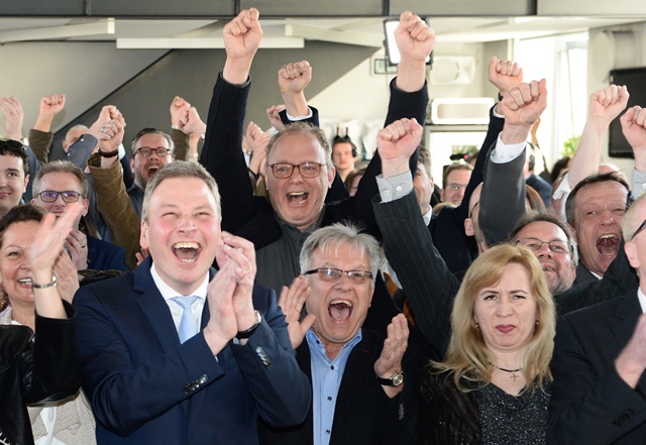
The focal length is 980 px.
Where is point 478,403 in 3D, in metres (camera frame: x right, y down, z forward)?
(0.42, 0.49, 2.68)

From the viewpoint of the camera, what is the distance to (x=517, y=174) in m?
3.37

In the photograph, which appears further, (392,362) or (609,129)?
(609,129)

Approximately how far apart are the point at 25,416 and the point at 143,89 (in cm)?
968

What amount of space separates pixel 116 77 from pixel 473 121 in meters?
4.23

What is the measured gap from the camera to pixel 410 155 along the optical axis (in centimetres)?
309

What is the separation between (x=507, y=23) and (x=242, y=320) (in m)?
7.89

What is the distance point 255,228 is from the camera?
3.33 m

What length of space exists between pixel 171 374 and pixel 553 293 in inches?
63.9

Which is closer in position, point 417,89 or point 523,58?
point 417,89

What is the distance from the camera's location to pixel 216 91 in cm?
321

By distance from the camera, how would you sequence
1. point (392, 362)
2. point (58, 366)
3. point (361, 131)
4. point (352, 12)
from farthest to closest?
1. point (361, 131)
2. point (352, 12)
3. point (392, 362)
4. point (58, 366)

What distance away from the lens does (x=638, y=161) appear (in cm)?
329

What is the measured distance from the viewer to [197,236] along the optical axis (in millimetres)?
2377

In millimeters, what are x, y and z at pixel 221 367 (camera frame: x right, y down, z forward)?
(-229, 329, 2225)

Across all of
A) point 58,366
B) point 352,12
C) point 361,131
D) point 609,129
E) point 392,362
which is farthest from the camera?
point 361,131

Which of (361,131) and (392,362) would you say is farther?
(361,131)

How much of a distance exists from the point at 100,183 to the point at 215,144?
139 cm

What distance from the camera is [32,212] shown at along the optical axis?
288 cm

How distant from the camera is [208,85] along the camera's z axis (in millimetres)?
11719

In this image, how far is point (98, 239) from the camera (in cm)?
398

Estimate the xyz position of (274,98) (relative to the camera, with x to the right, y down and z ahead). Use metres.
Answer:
(-0.59, -1.49, 11.84)

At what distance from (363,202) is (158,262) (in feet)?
3.73
